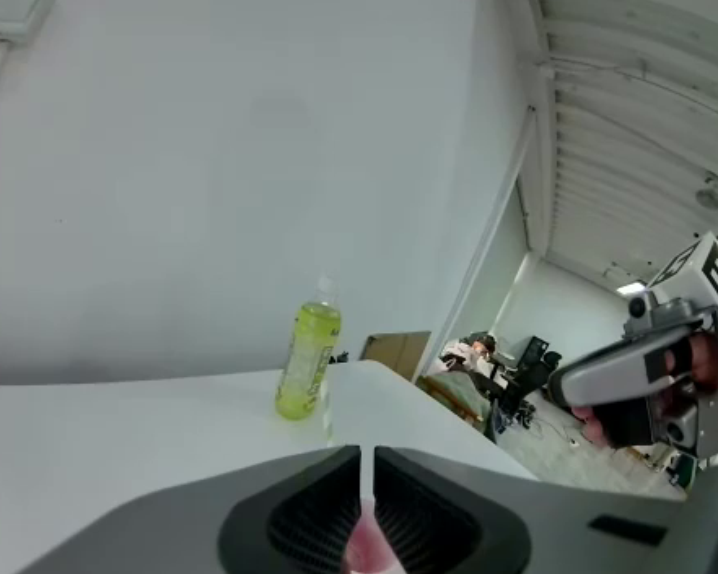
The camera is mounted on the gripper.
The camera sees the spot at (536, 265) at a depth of 445.1 centimetres.
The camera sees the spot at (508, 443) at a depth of 201.1 centimetres.
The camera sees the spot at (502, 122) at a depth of 112.1 centimetres.
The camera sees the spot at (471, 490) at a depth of 5.2 centimetres.
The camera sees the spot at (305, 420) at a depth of 33.9 centimetres.
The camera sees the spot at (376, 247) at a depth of 76.0 centimetres.
